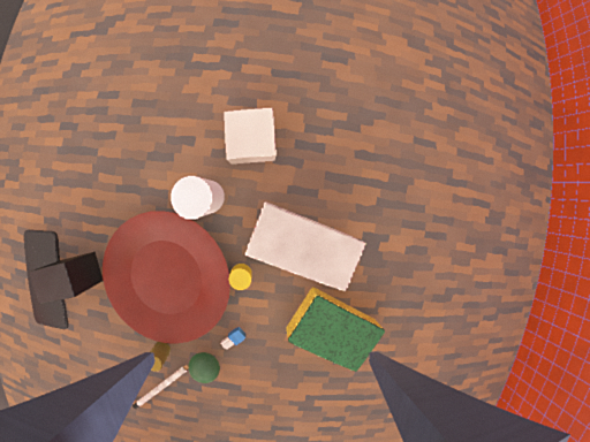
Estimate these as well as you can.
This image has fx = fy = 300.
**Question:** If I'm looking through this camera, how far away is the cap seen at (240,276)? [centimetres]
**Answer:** 34.8 centimetres

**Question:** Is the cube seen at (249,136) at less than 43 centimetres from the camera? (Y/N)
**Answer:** Y

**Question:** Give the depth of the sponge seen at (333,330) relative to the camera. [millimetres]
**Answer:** 353 millimetres

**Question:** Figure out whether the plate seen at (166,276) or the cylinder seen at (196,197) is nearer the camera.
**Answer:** The cylinder

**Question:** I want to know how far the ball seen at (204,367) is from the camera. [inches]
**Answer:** 13.5 inches

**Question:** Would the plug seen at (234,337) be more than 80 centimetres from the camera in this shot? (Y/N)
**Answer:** N

